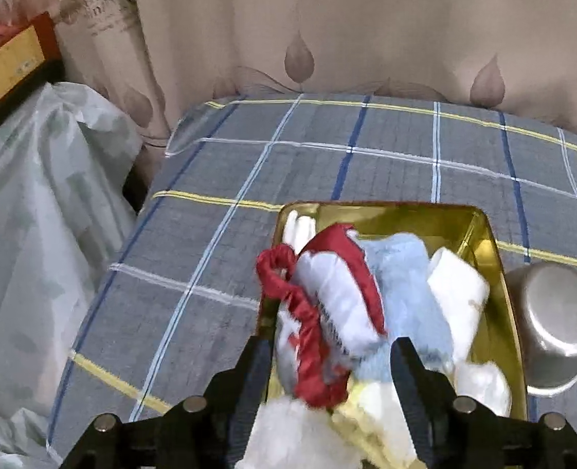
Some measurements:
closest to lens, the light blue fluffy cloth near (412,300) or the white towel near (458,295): The light blue fluffy cloth
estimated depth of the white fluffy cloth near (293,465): 132 mm
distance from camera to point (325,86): 458 mm
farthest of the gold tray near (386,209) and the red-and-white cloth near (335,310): The gold tray
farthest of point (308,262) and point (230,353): Point (230,353)
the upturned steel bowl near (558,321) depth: 163 mm
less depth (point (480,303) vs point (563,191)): Point (480,303)
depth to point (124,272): 306 mm
